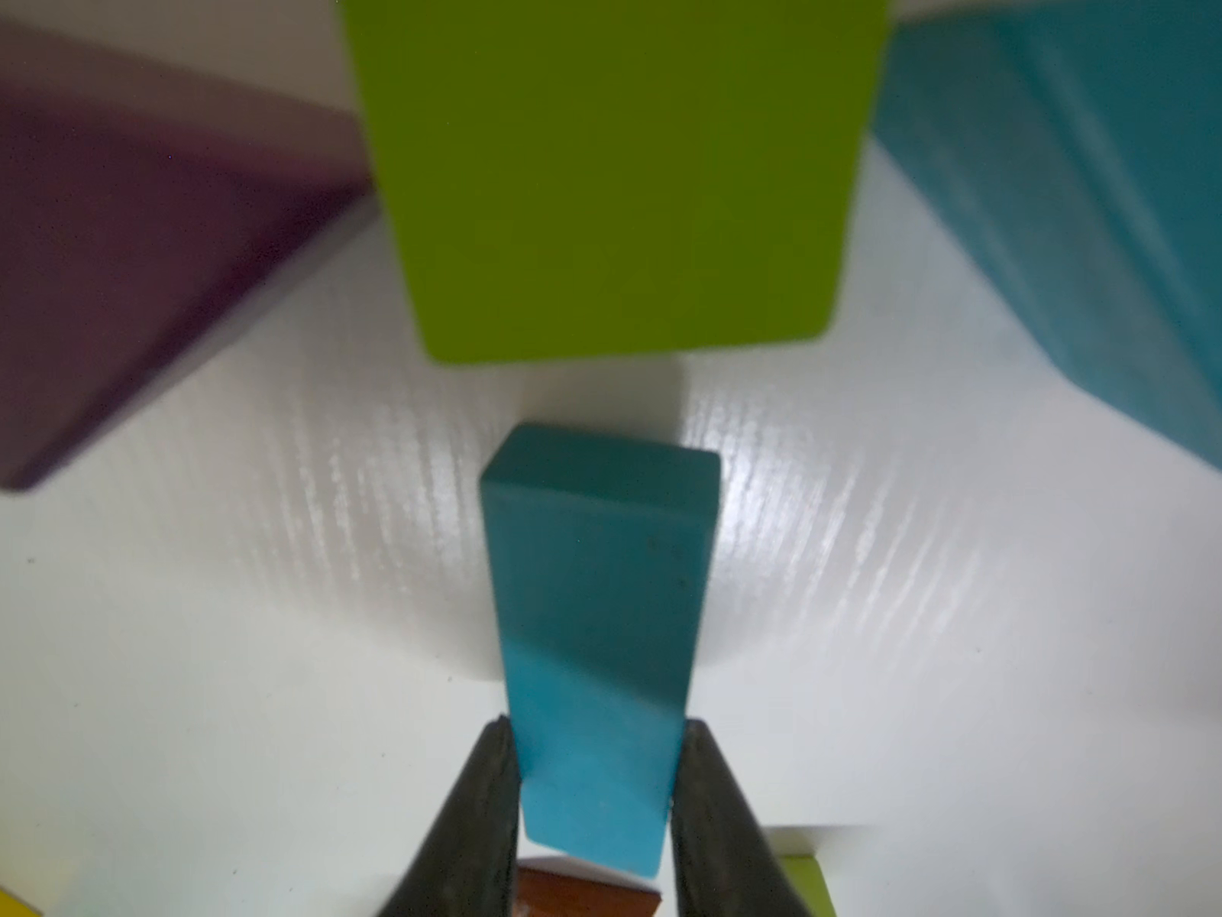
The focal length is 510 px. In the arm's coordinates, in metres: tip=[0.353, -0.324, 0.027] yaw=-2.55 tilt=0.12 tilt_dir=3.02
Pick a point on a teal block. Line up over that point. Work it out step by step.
Teal block: at (579, 704)
Going straight down, the gripper lands at: (596, 746)
Gap right in the image ≈ -0.003 m
Gap up in the image ≈ 0.021 m
Image right, in the arm's axes = (cos(yaw), sin(yaw)) = (cos(-2.55), sin(-2.55)) = (-0.830, -0.558)
Image up, in the arm's axes = (-sin(yaw), cos(yaw)) = (0.558, -0.830)
Move = gap right · image right + gap up · image up = -0.003 · (-0.830, -0.558) + 0.021 · (0.558, -0.830) = (0.014, -0.016) m
New position = tip + move = (0.353, -0.324) + (0.014, -0.016) = (0.367, -0.340) m
Distance to move = √(0.014² + (-0.016)²) = 0.021 m
Already lined up (within 0.02 m)? 0.021 ≥ 0.02, so no
